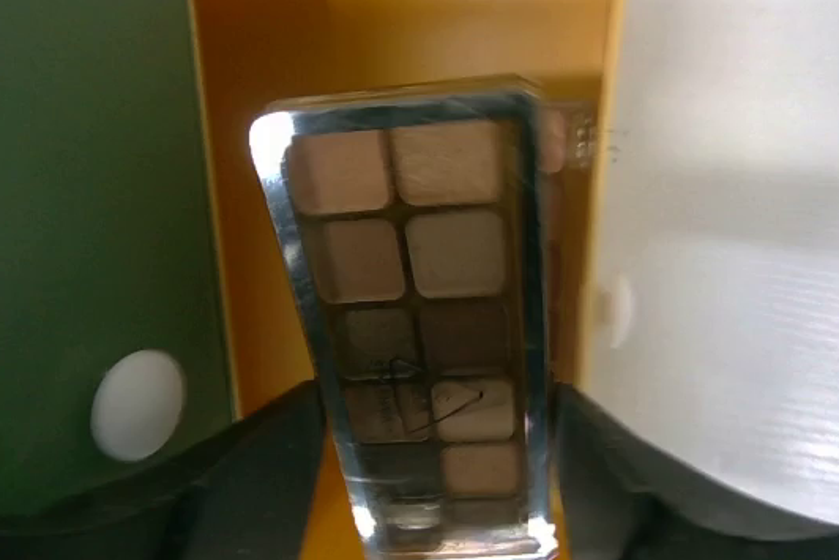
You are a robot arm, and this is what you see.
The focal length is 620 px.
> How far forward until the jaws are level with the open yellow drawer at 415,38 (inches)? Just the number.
4.3
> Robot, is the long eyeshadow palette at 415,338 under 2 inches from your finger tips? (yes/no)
yes
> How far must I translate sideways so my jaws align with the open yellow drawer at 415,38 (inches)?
0.4 to the left
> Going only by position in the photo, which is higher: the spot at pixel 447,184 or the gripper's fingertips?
the spot at pixel 447,184
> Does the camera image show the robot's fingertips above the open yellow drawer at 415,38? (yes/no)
no
